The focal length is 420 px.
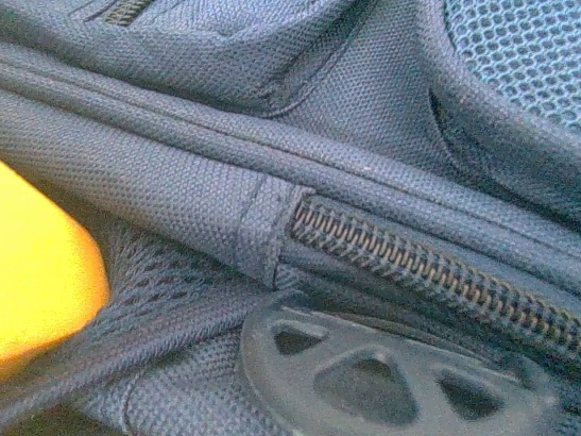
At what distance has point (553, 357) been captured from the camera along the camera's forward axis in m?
0.07

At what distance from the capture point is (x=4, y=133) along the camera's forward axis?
0.11m

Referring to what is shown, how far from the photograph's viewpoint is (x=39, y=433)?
0.08 m

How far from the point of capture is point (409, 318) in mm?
85

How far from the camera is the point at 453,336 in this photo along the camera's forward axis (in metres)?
0.08

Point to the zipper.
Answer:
(414,270)

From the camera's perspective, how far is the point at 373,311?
8.6 centimetres

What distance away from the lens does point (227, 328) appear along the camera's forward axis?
8.0cm
